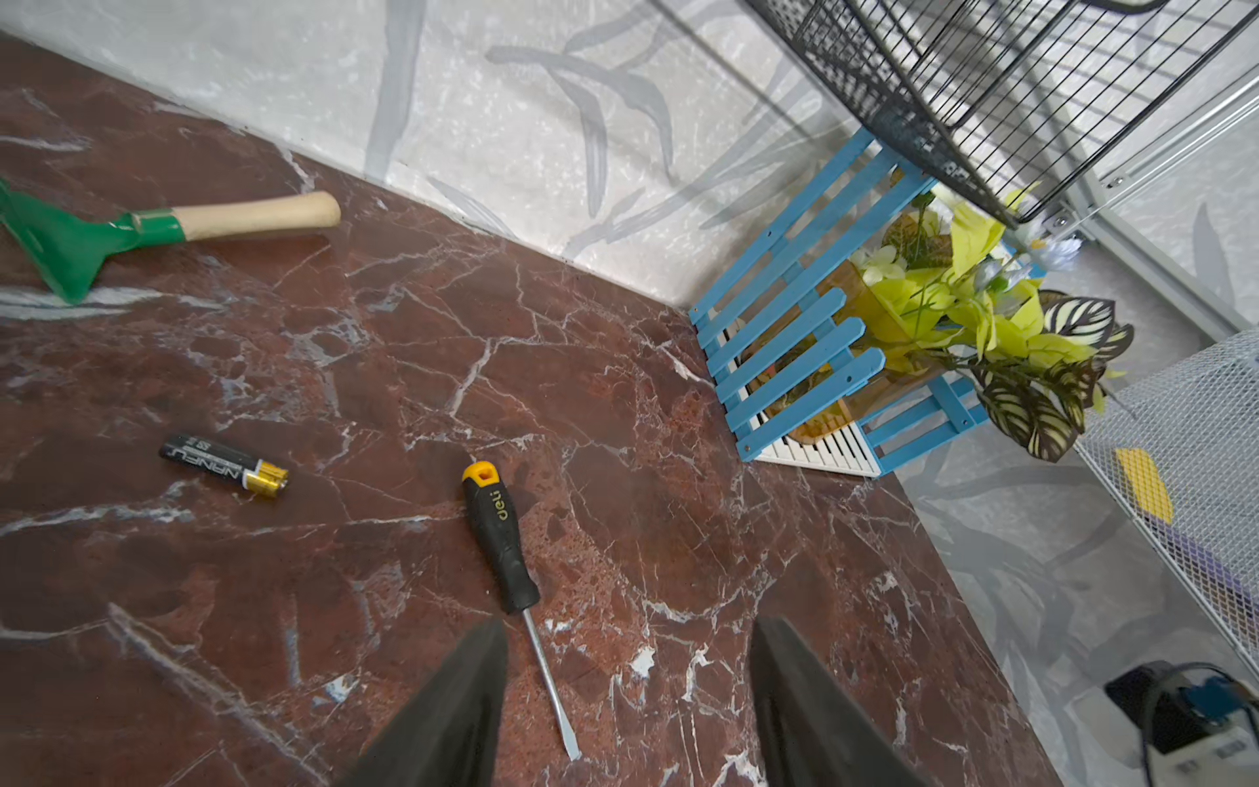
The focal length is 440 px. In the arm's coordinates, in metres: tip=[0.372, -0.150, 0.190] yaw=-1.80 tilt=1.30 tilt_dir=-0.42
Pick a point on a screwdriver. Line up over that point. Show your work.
Screwdriver: at (492, 512)
Where the gripper would land: (410, 752)
Offset right in the image ≈ 0.006 m
Offset up in the image ≈ 0.104 m
Image right, in the arm's axes = (cos(yaw), sin(yaw)) = (cos(-1.80), sin(-1.80)) = (-0.227, -0.974)
Image up, in the arm's axes = (-sin(yaw), cos(yaw)) = (0.974, -0.227)
Move = offset right × image right + offset up × image up = 0.006 × (-0.227, -0.974) + 0.104 × (0.974, -0.227) = (0.100, -0.029) m
Goal = tip + move = (0.372, -0.150) + (0.100, -0.029) = (0.472, -0.179) m
Length of the move = √(0.100² + (-0.029)²) = 0.104 m
Lined up before the move (within 0.02 m)? 0.104 ≥ 0.02, so no
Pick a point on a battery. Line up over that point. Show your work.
Battery: at (185, 449)
Where the gripper would land: (410, 752)
Offset right in the image ≈ -0.136 m
Offset up in the image ≈ 0.095 m
Image right, in the arm's axes = (cos(yaw), sin(yaw)) = (cos(-1.80), sin(-1.80)) = (-0.227, -0.974)
Image up, in the arm's axes = (-sin(yaw), cos(yaw)) = (0.974, -0.227)
Move = offset right × image right + offset up × image up = -0.136 × (-0.227, -0.974) + 0.095 × (0.974, -0.227) = (0.123, 0.111) m
Goal = tip + move = (0.372, -0.150) + (0.123, 0.111) = (0.495, -0.039) m
Length of the move = √(0.123² + 0.111²) = 0.166 m
Lined up before the move (within 0.02 m)? 0.166 ≥ 0.02, so no
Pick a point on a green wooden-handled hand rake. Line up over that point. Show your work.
Green wooden-handled hand rake: at (312, 211)
Where the gripper would land: (410, 752)
Offset right in the image ≈ -0.160 m
Offset up in the image ≈ 0.264 m
Image right, in the arm's axes = (cos(yaw), sin(yaw)) = (cos(-1.80), sin(-1.80)) = (-0.227, -0.974)
Image up, in the arm's axes = (-sin(yaw), cos(yaw)) = (0.974, -0.227)
Move = offset right × image right + offset up × image up = -0.160 × (-0.227, -0.974) + 0.264 × (0.974, -0.227) = (0.293, 0.096) m
Goal = tip + move = (0.372, -0.150) + (0.293, 0.096) = (0.665, -0.054) m
Length of the move = √(0.293² + 0.096²) = 0.308 m
Lined up before the move (within 0.02 m)? 0.308 ≥ 0.02, so no
